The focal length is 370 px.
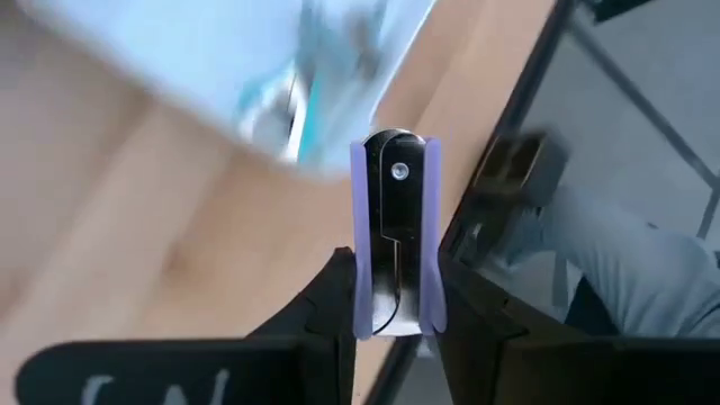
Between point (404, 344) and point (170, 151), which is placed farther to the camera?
point (404, 344)

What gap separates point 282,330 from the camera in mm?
61

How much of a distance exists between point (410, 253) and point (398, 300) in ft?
0.043

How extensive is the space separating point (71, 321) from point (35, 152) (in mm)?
79

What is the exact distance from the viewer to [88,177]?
16.9cm

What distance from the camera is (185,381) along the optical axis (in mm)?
36

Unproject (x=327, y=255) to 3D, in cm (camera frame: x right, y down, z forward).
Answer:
(-2.1, 2.9, 21.5)

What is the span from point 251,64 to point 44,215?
0.119 metres

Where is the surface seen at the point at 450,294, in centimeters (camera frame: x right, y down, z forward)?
(2.0, 2.0, 8.2)

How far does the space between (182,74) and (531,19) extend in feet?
0.780

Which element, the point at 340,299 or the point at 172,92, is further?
the point at 172,92

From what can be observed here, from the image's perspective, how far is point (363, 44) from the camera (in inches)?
8.21

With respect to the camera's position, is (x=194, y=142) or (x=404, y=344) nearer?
(x=194, y=142)

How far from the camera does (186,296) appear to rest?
188mm

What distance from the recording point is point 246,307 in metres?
0.199

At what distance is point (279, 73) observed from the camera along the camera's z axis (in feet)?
0.635

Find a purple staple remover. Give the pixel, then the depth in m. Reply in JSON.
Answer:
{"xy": [393, 204], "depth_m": 0.089}

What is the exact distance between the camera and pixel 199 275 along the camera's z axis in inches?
7.46
